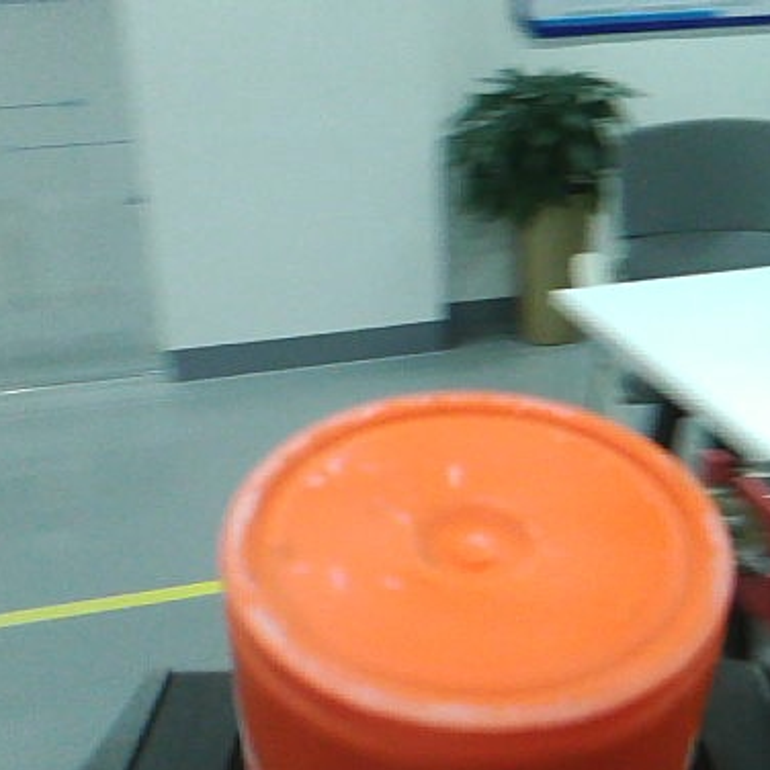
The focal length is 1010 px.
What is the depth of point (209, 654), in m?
2.137
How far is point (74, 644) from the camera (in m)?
2.191
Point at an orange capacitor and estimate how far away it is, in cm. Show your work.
Location: (480, 582)
Edges: (236, 688), (707, 688)
Apparent span = 707 - 236 = 471 px
Actual span: about 3.8 cm
Distance from the camera = focal length * actual span / apparent span = 1010 * 3.8 / 471 = 8.1 cm
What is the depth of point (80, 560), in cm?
248.8
